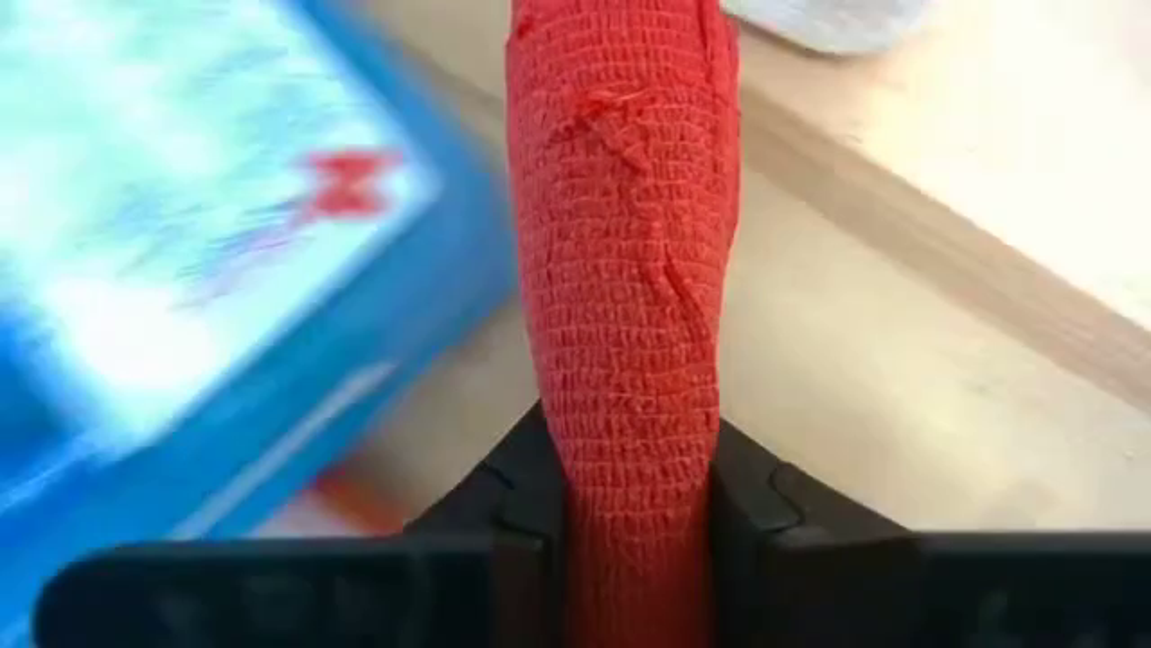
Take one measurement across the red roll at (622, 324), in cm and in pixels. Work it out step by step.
Real span ≈ 2.6 cm
Edge pixels: (527, 324), (718, 324)
Span in the image = 718 − 527 = 191 px
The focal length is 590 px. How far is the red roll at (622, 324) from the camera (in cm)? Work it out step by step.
Depth = focal length × real span / span in the image = 590 × 2.6 / 191 = 8.0 cm
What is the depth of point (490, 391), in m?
0.148
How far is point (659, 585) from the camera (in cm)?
7.4
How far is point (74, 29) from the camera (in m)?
0.126
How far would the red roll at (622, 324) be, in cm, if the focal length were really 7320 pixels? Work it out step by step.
Depth = focal length × real span / span in the image = 7320 × 2.6 / 191 = 99.6 cm
